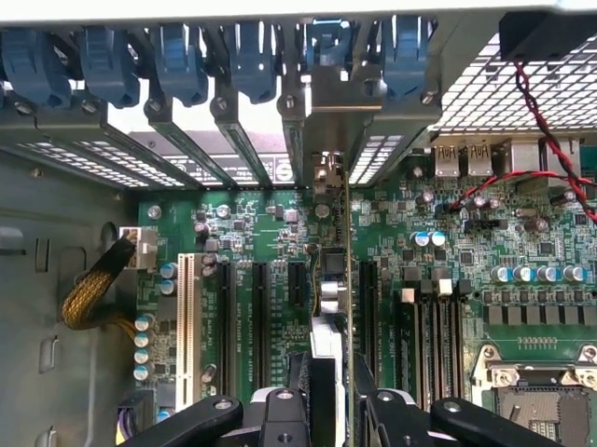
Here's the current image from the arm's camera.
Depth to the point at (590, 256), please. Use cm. around 21.0 centimetres
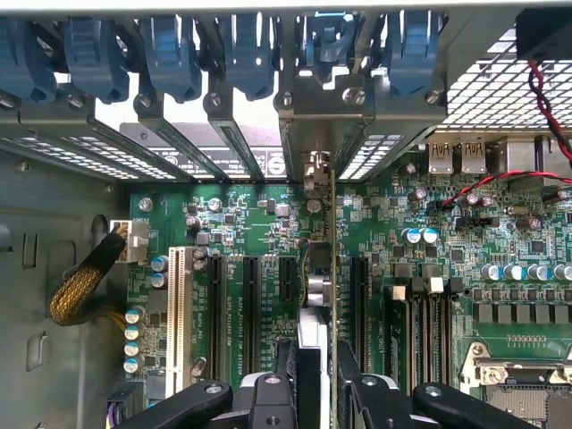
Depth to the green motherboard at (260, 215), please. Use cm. around 20.9 centimetres
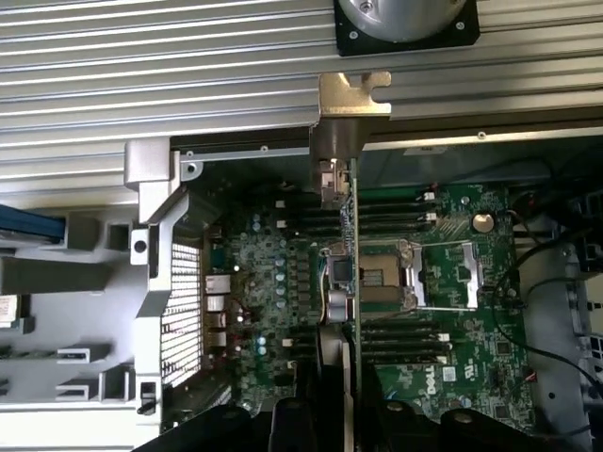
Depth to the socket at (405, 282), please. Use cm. around 36.4 centimetres
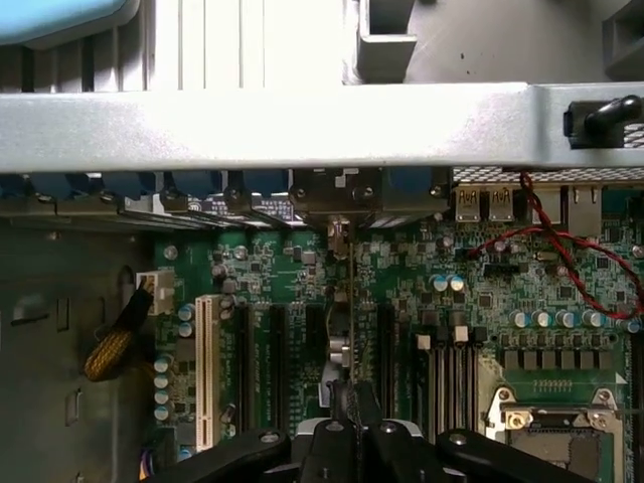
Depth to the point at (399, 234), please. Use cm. around 23.1 centimetres
